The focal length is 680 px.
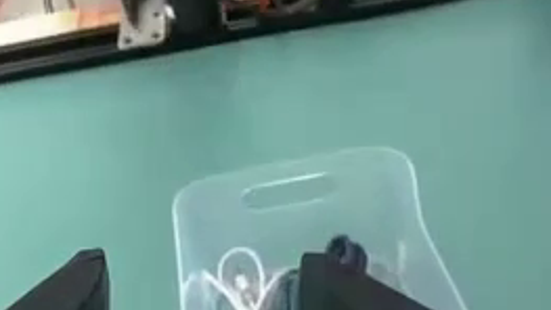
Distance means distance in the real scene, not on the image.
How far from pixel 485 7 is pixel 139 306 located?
0.457 metres

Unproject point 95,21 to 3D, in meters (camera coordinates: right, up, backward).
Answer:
(-0.221, 0.163, -0.807)

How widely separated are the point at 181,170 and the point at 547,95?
0.970ft

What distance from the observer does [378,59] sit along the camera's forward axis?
0.660m

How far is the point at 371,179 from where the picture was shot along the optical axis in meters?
0.444

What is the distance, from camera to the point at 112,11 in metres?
0.828

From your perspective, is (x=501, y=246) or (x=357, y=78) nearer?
(x=501, y=246)

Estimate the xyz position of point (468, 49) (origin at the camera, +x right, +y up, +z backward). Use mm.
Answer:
(167, 95, -652)

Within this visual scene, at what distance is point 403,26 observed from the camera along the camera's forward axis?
2.297ft

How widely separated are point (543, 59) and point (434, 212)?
209 mm

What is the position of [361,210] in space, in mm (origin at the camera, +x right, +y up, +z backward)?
(52, -36, -453)

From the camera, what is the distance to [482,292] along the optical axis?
43.7 centimetres

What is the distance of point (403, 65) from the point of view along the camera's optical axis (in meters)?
0.645

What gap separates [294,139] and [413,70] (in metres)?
0.132

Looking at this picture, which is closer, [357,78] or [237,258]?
[237,258]

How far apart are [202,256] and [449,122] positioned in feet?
0.771

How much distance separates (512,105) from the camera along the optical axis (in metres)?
0.577

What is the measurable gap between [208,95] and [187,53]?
0.090 m

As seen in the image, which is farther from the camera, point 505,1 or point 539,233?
point 505,1

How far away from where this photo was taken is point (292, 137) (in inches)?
23.14

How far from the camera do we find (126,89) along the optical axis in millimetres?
684
